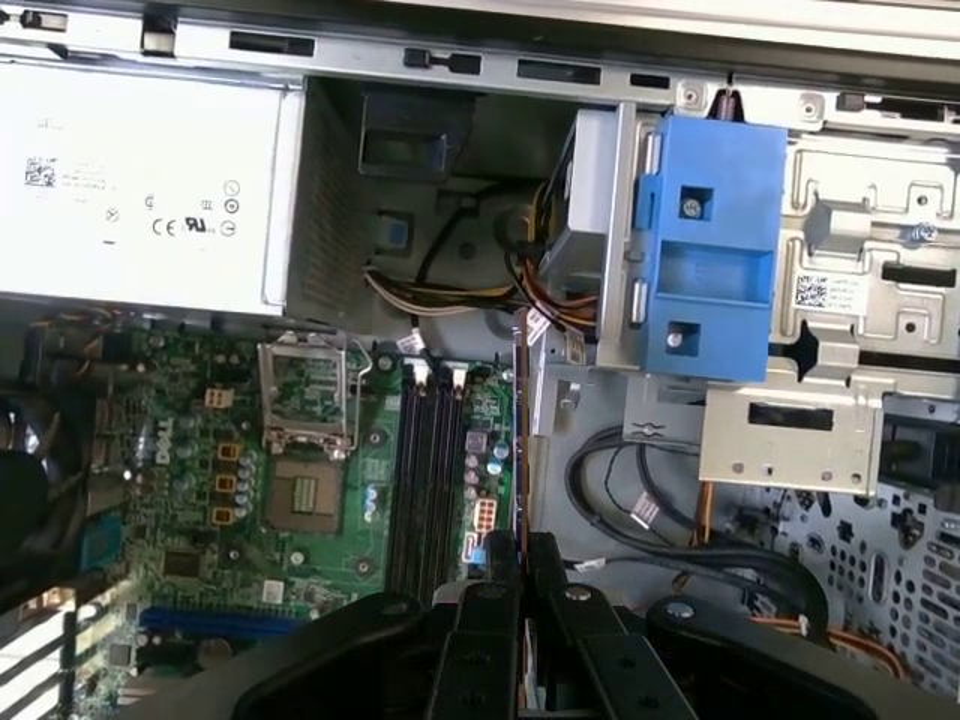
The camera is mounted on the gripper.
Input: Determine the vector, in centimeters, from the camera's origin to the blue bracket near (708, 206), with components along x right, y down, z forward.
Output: (7.4, -5.2, 19.1)
